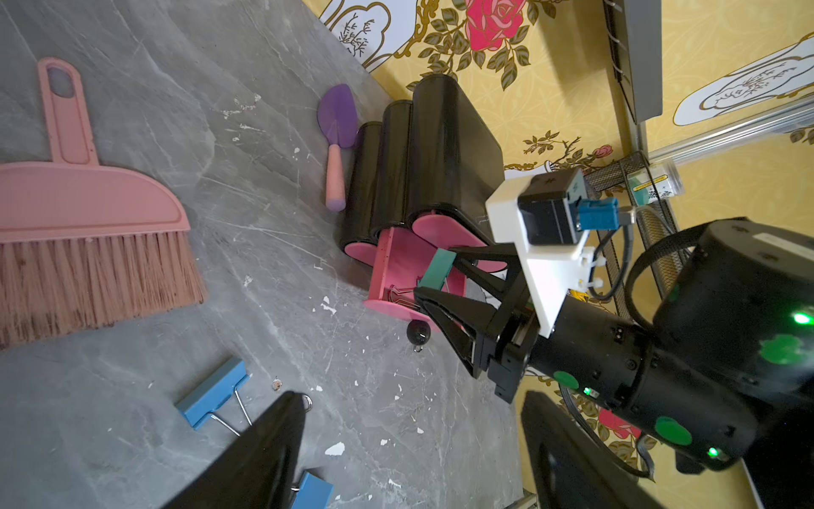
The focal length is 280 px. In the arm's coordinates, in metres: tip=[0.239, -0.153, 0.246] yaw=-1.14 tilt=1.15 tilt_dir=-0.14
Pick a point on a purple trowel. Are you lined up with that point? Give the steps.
Purple trowel: at (337, 132)
Going straight down, the gripper lands at: (185, 390)
Gap right in the image ~ 0.103 m
Gap up in the image ~ 0.330 m
Image right, in the arm's axes = (cos(yaw), sin(yaw)) = (cos(-1.14), sin(-1.14)) = (0.418, -0.909)
Image up, in the arm's axes = (-sin(yaw), cos(yaw)) = (0.909, 0.418)
Move = gap right * image right + gap up * image up = 0.103 * (0.418, -0.909) + 0.330 * (0.909, 0.418) = (0.343, 0.044) m
Goal = tip + move = (0.239, -0.153) + (0.343, 0.044) = (0.582, -0.109) m
Distance to move = sqrt(0.343**2 + 0.044**2) = 0.346 m
Lined up (within 0.02 m)? 0.346 >= 0.02, so no
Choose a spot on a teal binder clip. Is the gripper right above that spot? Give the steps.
Teal binder clip: at (436, 269)
Going straight down, the gripper lands at: (185, 390)
Gap right in the image ~ 0.120 m
Gap up in the image ~ 0.093 m
Image right, in the arm's axes = (cos(yaw), sin(yaw)) = (cos(-1.14), sin(-1.14)) = (0.418, -0.909)
Image up, in the arm's axes = (-sin(yaw), cos(yaw)) = (0.909, 0.418)
Move = gap right * image right + gap up * image up = 0.120 * (0.418, -0.909) + 0.093 * (0.909, 0.418) = (0.135, -0.070) m
Goal = tip + move = (0.239, -0.153) + (0.135, -0.070) = (0.374, -0.223) m
Distance to move = sqrt(0.135**2 + (-0.070)**2) = 0.152 m
Lined up (within 0.02 m)? 0.152 >= 0.02, so no
